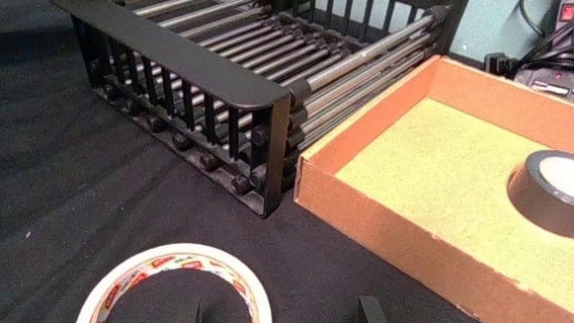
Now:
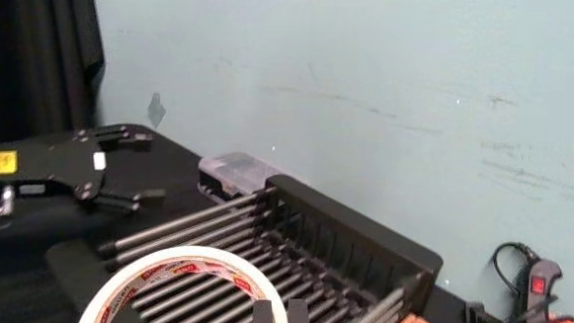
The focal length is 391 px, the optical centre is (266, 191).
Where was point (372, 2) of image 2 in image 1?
out of view
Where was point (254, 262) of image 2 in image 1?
[266, 38]
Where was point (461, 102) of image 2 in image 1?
out of view
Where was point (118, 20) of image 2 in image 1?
out of view
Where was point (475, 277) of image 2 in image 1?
[496, 32]
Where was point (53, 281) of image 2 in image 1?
[61, 67]
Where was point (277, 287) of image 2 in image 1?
[293, 54]
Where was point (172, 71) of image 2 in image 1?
out of view
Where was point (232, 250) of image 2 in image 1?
[242, 30]
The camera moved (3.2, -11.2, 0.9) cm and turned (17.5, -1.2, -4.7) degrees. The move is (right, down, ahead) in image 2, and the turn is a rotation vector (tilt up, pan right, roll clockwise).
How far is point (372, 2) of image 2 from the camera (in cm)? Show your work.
Match in image 1: out of view, so can't triangulate
Depth by eye ≈ 42.5 cm
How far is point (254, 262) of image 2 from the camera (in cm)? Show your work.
Match in image 1: (266, 38)
Lens distortion: small
Without the rotation = (266, 38) rotated by (-17.5, 1.2, 4.7) degrees = (281, 165)
Parallax in y = 165 − 262 = -97 px
Pixels from centre = 165 − 191 = -26 px
Depth = (focal length × move down − pixels from centre × move ahead) ÷ parallax = (391 × (-11.2) − (-26) × 0.9) ÷ (-97) = (-4379.2 − (-23.4)) ÷ (-97) = -4355.8 ÷ (-97) = 44.9 cm
